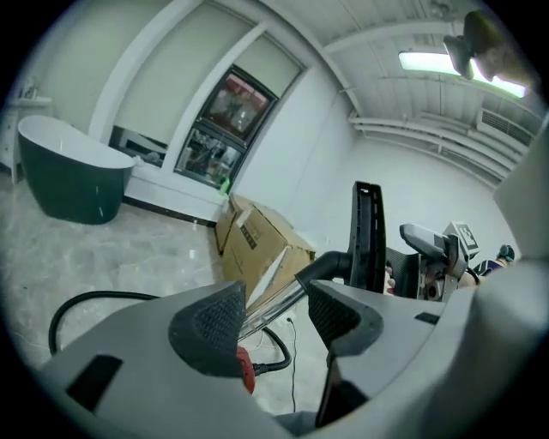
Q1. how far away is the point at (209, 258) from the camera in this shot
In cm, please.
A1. 111.6

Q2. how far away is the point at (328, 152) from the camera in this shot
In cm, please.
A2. 190.6

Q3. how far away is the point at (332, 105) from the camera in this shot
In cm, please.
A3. 152.4

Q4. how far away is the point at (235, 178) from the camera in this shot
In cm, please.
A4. 167.0

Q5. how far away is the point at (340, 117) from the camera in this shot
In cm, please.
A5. 170.2

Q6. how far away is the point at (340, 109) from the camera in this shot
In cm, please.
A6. 161.7

